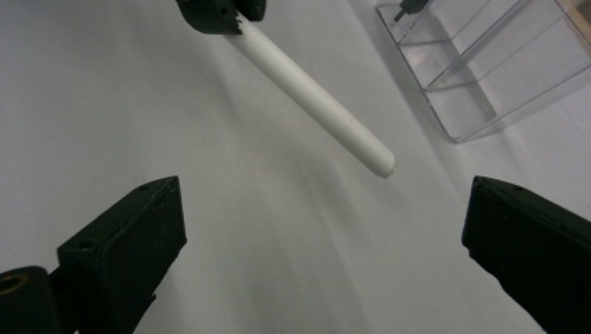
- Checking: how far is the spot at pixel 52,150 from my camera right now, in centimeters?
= 13.6
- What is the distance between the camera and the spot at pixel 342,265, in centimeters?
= 15.2
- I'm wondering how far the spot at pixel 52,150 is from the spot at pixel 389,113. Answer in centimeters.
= 18.6
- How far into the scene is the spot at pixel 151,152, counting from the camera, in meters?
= 0.148
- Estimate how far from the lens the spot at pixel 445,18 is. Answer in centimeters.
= 18.2
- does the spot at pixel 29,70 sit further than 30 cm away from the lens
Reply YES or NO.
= NO
